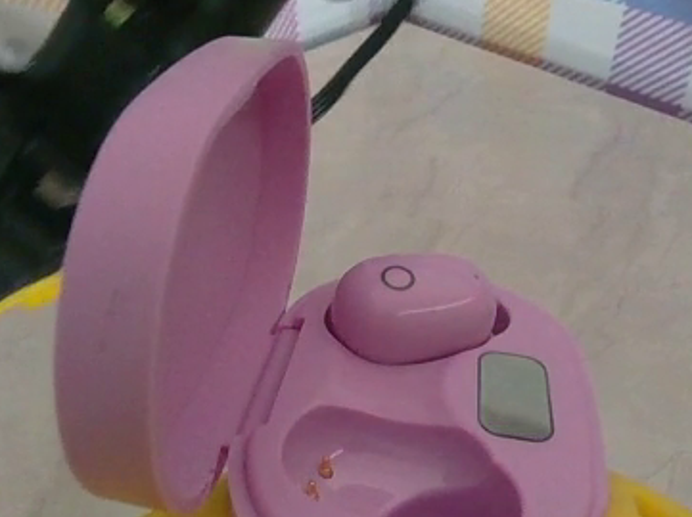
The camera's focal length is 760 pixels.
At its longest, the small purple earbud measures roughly 0.021 metres.
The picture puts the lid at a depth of 0.079 metres.
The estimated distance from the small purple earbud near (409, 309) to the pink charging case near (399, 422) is 0.015 metres.
